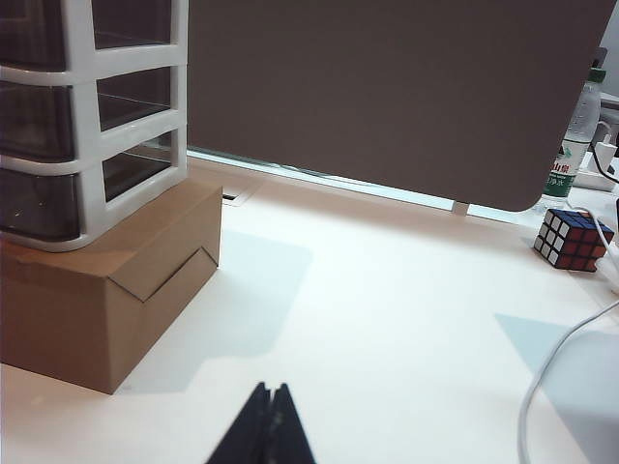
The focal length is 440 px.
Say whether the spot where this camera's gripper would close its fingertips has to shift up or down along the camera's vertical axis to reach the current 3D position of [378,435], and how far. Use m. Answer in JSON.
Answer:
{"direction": "down", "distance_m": 0.097}

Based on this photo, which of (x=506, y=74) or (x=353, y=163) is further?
(x=353, y=163)

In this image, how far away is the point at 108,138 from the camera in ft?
0.894

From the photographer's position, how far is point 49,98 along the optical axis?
0.749 ft

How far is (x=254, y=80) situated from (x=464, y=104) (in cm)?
29.3

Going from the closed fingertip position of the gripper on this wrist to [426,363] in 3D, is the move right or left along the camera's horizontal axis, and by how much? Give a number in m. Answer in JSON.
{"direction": "right", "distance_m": 0.099}

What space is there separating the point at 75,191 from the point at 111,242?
0.041 metres

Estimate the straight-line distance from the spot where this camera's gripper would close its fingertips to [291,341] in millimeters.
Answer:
267

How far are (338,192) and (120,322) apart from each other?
44.4 cm

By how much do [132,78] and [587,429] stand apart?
1.349 ft

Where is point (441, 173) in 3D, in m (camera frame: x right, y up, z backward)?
(0.184, 0.083, -0.641)

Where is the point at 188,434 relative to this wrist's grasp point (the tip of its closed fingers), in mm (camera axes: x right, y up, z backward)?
(-68, -87, -173)

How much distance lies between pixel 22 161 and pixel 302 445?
0.768 feet

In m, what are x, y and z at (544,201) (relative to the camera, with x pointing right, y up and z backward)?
(0.394, 0.050, -0.761)

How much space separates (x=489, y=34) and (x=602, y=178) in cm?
49.3

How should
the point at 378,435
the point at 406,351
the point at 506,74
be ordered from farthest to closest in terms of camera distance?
the point at 506,74 → the point at 406,351 → the point at 378,435

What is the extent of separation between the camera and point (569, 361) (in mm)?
386

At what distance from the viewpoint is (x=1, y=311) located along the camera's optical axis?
273mm

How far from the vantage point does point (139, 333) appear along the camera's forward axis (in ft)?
1.003

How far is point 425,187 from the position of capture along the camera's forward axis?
655mm

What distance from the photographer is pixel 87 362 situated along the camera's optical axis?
0.277 metres

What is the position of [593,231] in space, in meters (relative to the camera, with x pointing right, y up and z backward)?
(0.329, -0.001, -0.523)

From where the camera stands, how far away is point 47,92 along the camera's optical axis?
0.744 feet

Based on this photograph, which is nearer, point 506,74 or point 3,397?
point 3,397

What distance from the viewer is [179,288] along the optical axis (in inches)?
13.98

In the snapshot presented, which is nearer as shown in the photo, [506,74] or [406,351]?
[406,351]

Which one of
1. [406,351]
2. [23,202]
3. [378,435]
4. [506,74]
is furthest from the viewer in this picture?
[506,74]
